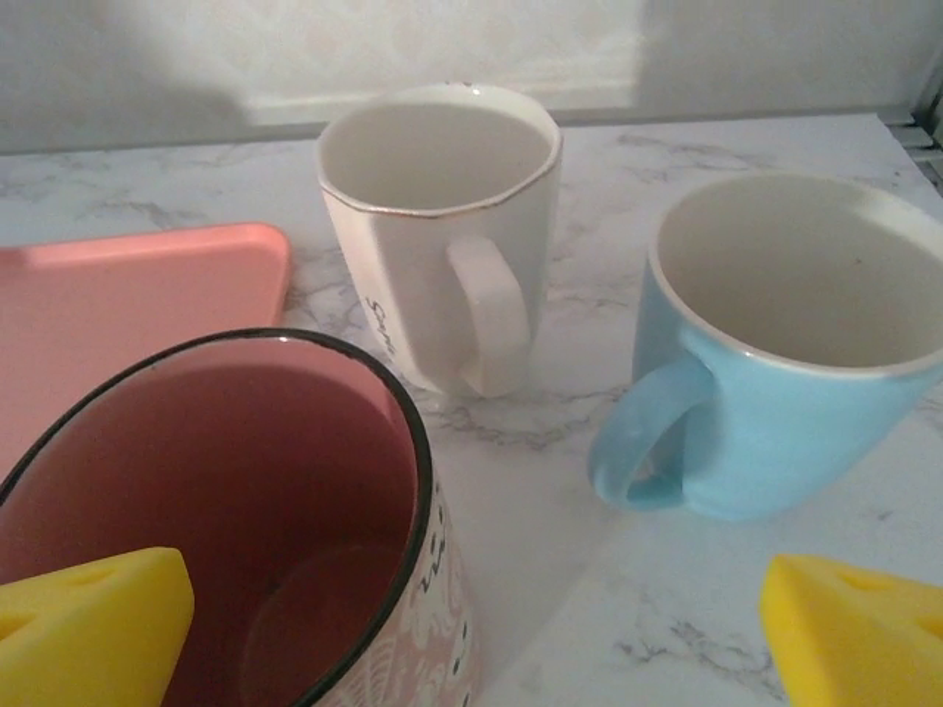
Input: What would the white mug @ [442, 221] measure tip to tip? No need to be exact. Spell it out.
Output: twelve centimetres
Input: For my lab report, what is the width of the white mug @ [442, 221]? No need to be exact. Spell it out.
Output: seven centimetres
Input: depth from camera for the red-lined mug @ [221, 501]
No need to be exact. Spell it out.
Output: sixteen centimetres
